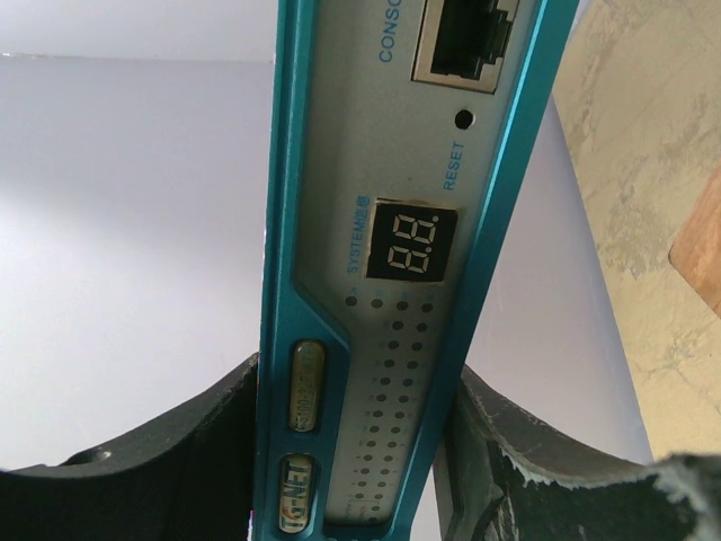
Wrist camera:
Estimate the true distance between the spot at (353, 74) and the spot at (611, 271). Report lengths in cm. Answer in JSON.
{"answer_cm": 53.5}
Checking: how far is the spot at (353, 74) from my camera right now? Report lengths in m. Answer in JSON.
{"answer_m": 0.071}
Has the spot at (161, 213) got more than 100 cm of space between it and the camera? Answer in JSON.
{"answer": false}
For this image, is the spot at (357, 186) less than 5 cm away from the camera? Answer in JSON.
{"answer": false}
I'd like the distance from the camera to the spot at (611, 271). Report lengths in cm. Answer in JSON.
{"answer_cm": 52.5}
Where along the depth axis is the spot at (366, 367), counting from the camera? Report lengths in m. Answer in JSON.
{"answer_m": 0.099}
